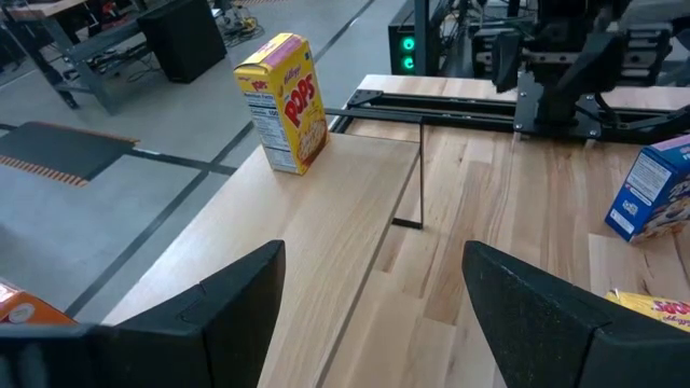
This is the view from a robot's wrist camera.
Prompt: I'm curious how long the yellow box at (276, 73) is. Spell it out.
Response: thirteen centimetres

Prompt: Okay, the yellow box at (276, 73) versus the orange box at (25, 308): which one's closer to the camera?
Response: the orange box

